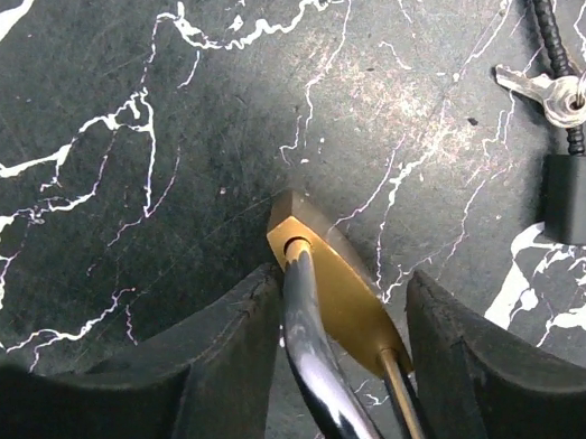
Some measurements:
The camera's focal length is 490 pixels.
Question: what's the real distance point <551, 53> to the small silver key seen at <549, 89>
I need it in centimeters. Tell me briefly.
Answer: About 1.4 cm, straight-line.

Question: Which sits further from the lens, the black marbled tabletop seen at <50, 83> or point <155, 361>? Answer in a sentence.
Answer: My answer is the black marbled tabletop seen at <50, 83>.

Question: Estimate depth: point <45, 259>. I need it in centimeters. Tell me briefly.
Answer: 17.2 cm.

Question: Estimate the distance that separates point <515, 198> and the black marbled tabletop seen at <50, 83>. I need it in centimeters. Answer in a sentence.
Answer: My estimate is 16.1 cm.

